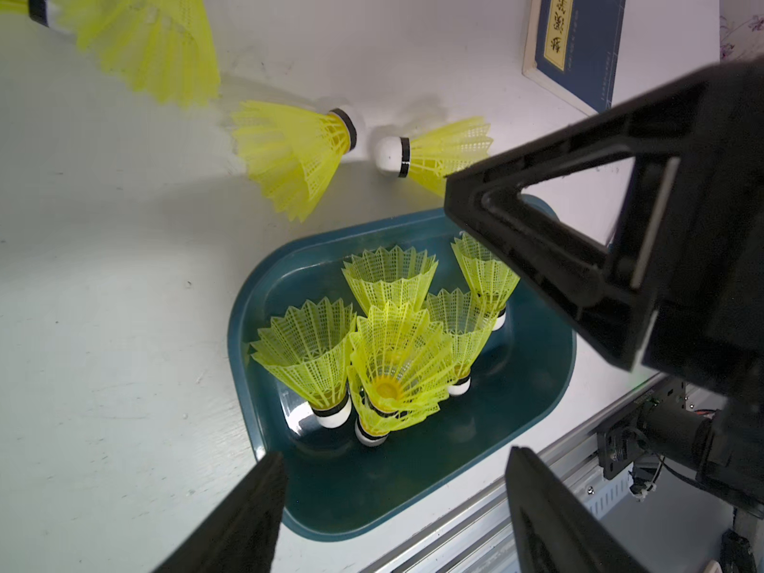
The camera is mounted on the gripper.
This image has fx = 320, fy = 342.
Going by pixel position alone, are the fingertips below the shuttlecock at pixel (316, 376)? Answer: yes
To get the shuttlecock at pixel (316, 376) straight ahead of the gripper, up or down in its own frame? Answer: down
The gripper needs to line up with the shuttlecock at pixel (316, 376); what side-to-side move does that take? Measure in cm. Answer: 4.8 left
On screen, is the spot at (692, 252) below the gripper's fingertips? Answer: no
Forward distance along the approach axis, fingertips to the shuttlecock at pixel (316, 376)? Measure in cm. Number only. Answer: 7.7
